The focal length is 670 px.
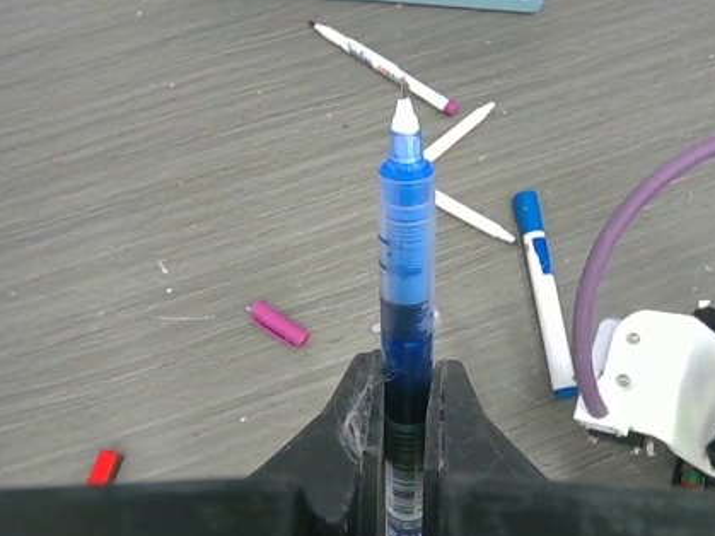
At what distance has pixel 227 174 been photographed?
0.487m

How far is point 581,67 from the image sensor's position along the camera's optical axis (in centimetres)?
50.4

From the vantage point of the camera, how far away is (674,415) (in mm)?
270

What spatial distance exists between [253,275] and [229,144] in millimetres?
103

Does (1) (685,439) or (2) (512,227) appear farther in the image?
(2) (512,227)

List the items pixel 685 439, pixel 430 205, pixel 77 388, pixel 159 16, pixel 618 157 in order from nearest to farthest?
pixel 430 205
pixel 685 439
pixel 77 388
pixel 618 157
pixel 159 16

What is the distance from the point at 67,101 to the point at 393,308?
0.473 metres

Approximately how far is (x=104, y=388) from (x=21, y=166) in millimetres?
179

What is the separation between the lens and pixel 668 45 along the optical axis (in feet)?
1.662

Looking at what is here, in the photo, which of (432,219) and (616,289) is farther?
(616,289)

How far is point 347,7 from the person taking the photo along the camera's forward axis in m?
0.531

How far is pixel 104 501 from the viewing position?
3.6 cm

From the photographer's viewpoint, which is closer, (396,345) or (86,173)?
(396,345)

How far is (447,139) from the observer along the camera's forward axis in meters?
0.482

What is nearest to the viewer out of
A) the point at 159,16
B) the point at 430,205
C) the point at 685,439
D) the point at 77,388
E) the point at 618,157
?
the point at 430,205

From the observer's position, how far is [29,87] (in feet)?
1.705

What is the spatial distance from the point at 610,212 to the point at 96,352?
0.362 metres

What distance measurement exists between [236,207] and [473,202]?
0.547ft

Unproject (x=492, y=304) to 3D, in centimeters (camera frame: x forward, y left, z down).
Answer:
(44.5, -9.1, 2.5)

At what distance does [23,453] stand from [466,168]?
0.347m

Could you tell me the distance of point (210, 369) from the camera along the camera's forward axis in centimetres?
44.0

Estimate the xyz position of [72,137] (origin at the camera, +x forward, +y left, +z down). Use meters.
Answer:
(0.503, 0.206, -0.094)

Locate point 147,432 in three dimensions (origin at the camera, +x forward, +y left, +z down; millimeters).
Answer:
(429, 132, 104)
